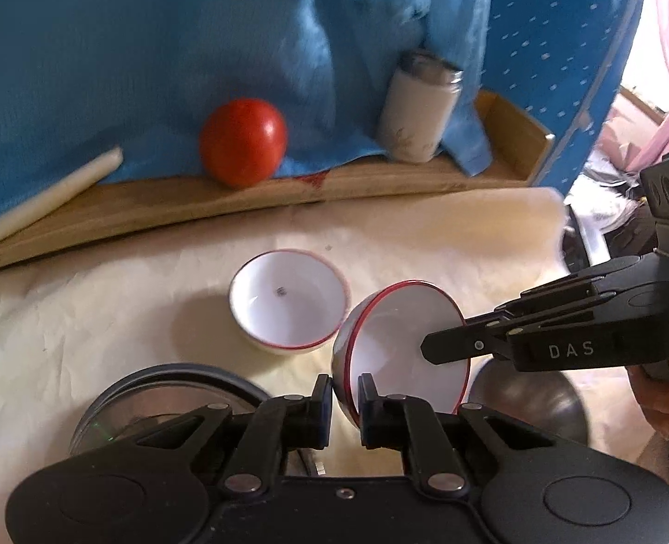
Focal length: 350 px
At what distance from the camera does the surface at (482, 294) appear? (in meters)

0.336 meters

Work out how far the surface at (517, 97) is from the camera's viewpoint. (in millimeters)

403 millimeters

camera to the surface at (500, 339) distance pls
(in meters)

0.152 meters

